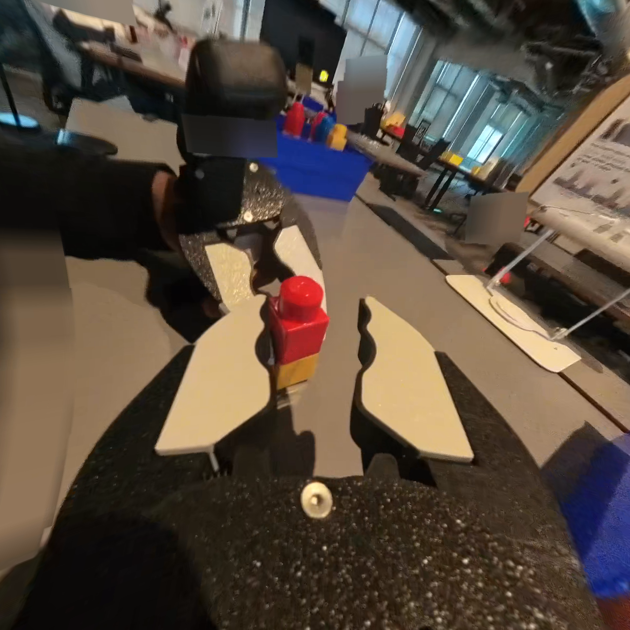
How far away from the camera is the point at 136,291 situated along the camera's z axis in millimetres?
237

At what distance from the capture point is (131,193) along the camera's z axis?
228mm

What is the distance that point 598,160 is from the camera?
1.367ft

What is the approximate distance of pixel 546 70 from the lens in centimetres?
480.4

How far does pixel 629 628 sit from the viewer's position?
15.3cm

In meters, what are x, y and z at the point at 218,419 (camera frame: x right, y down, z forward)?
(-0.024, 0.026, 0.067)

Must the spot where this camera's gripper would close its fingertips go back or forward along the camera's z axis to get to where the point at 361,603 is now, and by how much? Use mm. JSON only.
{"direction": "back", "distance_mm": 105}

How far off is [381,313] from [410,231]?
24.50 inches

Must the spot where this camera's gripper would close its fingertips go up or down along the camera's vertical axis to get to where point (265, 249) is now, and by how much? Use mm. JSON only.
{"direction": "up", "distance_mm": 45}

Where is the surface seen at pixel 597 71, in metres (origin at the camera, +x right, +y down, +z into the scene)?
(4.535, -3.909, 4.241)

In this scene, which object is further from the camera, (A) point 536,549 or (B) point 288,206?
(B) point 288,206

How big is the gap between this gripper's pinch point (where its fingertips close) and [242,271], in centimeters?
6.8

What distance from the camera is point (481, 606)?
3.8cm

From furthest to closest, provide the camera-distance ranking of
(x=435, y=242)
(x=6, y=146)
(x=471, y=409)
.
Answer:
(x=435, y=242), (x=6, y=146), (x=471, y=409)

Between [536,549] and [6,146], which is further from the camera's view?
[6,146]

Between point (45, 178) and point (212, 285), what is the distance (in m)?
0.176

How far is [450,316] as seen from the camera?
40.6 centimetres

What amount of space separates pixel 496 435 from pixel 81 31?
2.085m

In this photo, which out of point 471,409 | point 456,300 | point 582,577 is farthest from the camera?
point 456,300

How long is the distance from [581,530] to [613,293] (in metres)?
1.843

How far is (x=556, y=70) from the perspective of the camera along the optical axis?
15.593 feet

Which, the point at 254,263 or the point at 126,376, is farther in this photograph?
the point at 254,263

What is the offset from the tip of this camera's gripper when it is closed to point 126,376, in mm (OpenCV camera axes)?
(-130, 53, 39)

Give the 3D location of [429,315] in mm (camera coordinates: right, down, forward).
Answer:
(168, 1, 386)

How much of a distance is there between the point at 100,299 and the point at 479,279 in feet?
2.064

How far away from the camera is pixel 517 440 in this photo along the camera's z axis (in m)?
0.063

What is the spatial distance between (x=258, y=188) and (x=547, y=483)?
0.357 m
